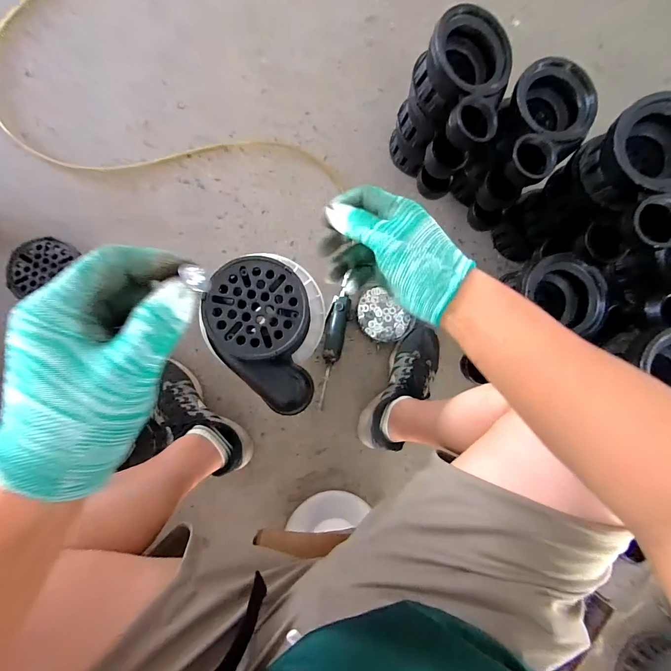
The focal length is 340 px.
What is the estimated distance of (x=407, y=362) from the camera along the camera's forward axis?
2.338ft

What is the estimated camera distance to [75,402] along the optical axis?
16.2cm

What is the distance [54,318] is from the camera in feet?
0.556

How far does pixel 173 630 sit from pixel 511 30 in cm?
136.5

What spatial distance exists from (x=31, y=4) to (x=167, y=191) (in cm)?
46.2

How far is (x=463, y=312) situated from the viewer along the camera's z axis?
0.284m

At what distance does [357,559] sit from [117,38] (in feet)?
3.613

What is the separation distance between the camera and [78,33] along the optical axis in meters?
0.723

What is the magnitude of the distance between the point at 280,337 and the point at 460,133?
442 mm

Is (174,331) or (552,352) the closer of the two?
(174,331)

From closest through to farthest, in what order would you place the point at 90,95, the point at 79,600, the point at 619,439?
the point at 619,439
the point at 79,600
the point at 90,95

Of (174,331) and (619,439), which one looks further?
(619,439)

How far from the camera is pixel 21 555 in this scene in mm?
174

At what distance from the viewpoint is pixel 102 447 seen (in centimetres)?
17.4

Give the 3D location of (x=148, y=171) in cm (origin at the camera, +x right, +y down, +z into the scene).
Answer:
(-40.0, -34.9, 72.4)

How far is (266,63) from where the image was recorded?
2.557 ft

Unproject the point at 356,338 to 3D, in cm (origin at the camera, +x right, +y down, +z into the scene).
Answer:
(4.7, 0.6, 76.2)

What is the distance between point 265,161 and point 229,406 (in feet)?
1.792

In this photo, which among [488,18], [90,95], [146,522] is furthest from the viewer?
[90,95]

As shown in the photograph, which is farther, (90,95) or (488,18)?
(90,95)

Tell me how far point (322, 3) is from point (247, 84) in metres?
0.268

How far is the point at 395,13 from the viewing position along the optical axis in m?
0.801

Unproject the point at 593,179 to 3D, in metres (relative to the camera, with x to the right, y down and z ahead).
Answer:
(0.420, -0.254, 0.552)
